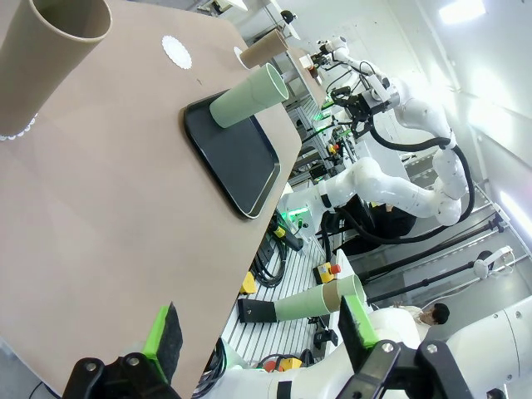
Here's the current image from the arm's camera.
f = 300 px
Quick one: depth of the tan cup @ column 272, row 45? Tell me briefly.
Its depth is about 92.7 cm.
To grasp the mint cup @ column 263, row 91, what opening width is needed? Tell me briefly.
Maybe 6.9 cm.
length the mint cup @ column 263, row 91 please
Tell me briefly.
Maybe 17.1 cm.
